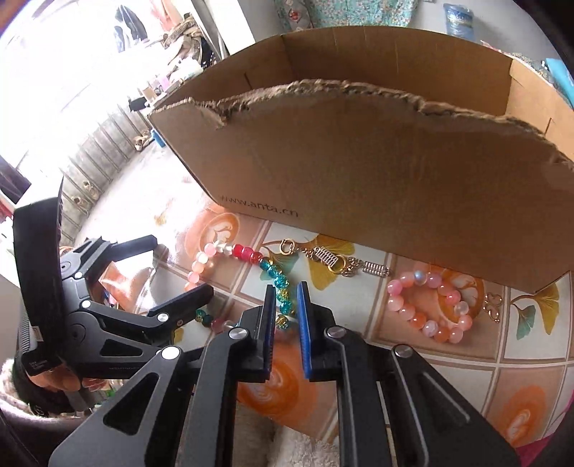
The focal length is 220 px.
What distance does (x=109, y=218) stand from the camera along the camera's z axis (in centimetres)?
128.3

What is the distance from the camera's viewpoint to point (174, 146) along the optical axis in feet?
0.457

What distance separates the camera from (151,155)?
155.8 centimetres

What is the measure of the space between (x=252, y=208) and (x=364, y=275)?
0.332 ft

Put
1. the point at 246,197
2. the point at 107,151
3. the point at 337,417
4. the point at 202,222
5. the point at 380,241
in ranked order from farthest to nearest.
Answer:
1. the point at 107,151
2. the point at 202,222
3. the point at 246,197
4. the point at 380,241
5. the point at 337,417

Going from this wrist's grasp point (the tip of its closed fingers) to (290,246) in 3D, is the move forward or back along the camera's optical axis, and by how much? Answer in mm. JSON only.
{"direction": "forward", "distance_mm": 34}

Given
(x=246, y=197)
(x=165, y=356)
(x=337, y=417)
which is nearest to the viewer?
(x=165, y=356)

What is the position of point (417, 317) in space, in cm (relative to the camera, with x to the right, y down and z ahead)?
(7.9, 4.7, 10.8)

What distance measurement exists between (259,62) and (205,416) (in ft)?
0.914

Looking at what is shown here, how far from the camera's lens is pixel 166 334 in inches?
4.27

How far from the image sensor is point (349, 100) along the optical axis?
62 mm

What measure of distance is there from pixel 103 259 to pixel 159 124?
12.4 centimetres

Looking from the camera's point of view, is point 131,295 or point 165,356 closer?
point 165,356

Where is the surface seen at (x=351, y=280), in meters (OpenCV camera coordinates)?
(0.043, 0.028, 0.137)

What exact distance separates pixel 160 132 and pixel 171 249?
115mm

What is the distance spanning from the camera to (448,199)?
76 millimetres

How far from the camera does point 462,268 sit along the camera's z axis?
110 millimetres

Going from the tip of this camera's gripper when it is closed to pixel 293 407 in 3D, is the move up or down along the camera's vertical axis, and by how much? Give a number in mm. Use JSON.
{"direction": "down", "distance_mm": 65}

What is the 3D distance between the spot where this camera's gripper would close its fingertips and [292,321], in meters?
0.018

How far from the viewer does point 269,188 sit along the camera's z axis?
14.0 centimetres

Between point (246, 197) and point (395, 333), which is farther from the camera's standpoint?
point (246, 197)

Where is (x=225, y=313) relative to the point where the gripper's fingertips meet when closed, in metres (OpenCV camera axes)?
(-0.044, 0.018, 0.020)

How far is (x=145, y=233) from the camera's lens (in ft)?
0.740

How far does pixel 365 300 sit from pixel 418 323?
0.038 m

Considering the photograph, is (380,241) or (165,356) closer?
(165,356)

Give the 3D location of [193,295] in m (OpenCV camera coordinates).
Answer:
(-0.063, 0.040, 0.140)

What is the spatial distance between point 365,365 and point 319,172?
3.43 inches
